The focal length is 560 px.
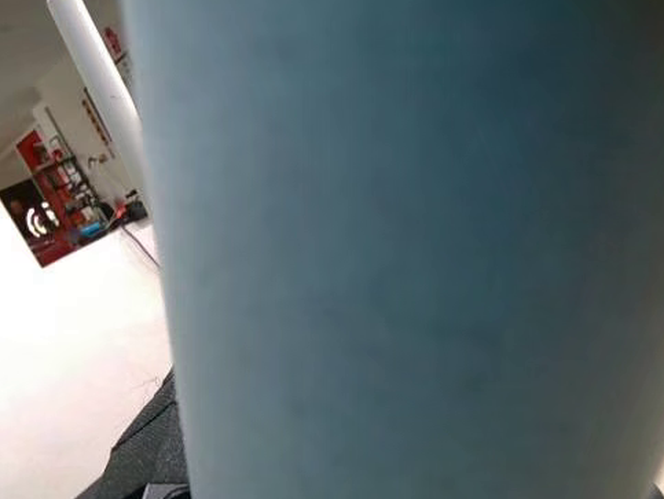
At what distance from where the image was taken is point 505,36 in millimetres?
42

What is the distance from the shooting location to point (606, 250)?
0.152 feet

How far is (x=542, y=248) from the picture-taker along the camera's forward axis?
1.79 inches

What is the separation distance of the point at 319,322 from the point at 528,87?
0.083ft

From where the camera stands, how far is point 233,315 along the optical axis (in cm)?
5.2

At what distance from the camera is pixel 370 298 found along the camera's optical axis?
47mm

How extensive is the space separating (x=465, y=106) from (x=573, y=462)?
0.036m

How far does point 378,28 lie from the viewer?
0.042 metres

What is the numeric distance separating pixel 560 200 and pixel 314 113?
0.021 meters

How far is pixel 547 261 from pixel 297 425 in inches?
1.08

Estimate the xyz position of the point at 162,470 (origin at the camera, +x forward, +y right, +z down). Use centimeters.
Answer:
(6.8, -2.2, 2.8)

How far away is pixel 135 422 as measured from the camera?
0.255 ft

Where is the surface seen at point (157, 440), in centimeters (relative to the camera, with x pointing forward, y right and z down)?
(7.3, -2.4, 2.6)

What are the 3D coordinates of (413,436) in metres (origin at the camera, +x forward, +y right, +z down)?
(0.052, 0.007, 0.017)

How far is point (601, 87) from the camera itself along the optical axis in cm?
4.3

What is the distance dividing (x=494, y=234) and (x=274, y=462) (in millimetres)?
32

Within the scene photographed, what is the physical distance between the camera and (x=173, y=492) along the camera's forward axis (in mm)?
66

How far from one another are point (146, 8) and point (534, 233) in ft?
0.125
